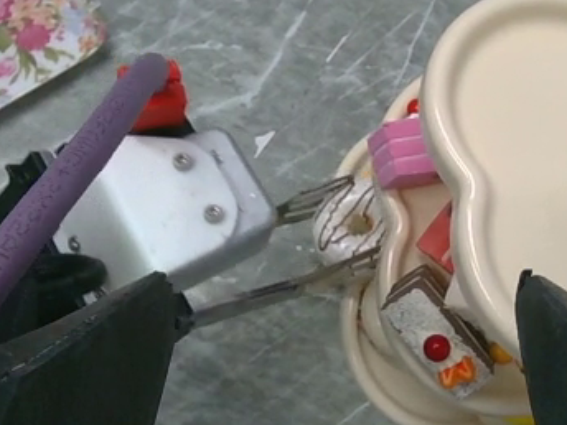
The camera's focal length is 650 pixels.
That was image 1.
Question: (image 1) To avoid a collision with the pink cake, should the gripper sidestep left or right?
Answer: left

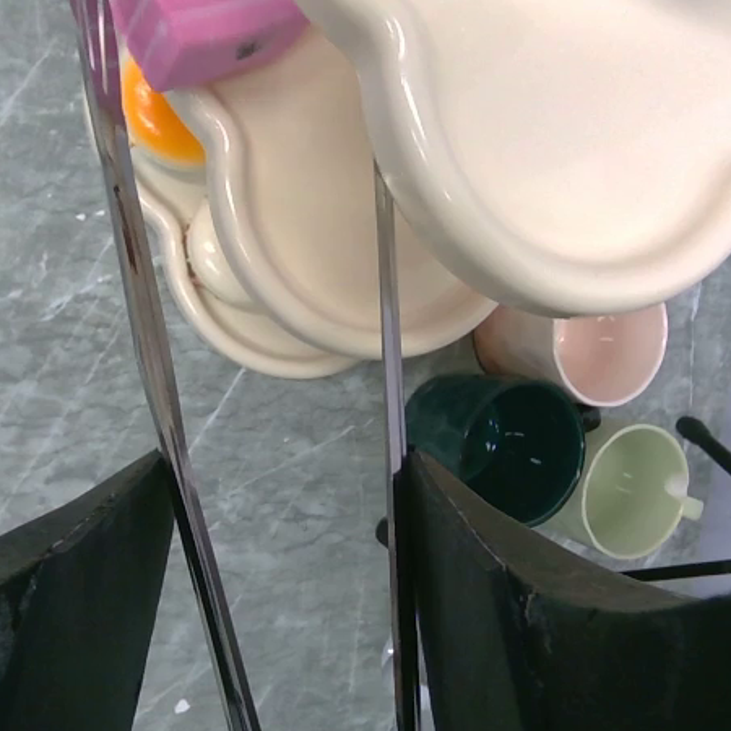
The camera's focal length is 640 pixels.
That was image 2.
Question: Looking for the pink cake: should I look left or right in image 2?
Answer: left

